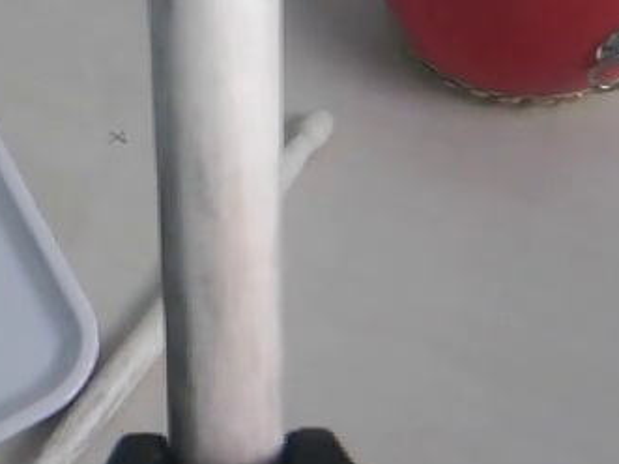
Question: Depth to pixel (137, 152), please. [centimetres] Just the number.
Answer: 40.1

Question: How far is pixel (141, 6) located from pixel (90, 350) (centimetres)? Just the number.
Answer: 18.1

Question: So is pixel (208, 113) further from the camera than 13 centimetres, would you say? True or false?
Answer: False

Question: What's the depth to pixel (100, 369) (centimetres)? Just the number.
Answer: 35.0

Question: Is the distance from the camera to pixel (391, 330) greater than the distance to pixel (141, 6)? True or false?
Answer: False

Question: Estimate how far from the lens pixel (90, 350) is. [centimetres] Just the number.
Answer: 35.1

Question: camera to pixel (378, 133) distance pls
[centimetres] Just the number.
Answer: 40.2

Question: Could you tell me how far apart pixel (100, 369) and pixel (208, 113) really are (centimetres)? Just the number.
Answer: 27.4

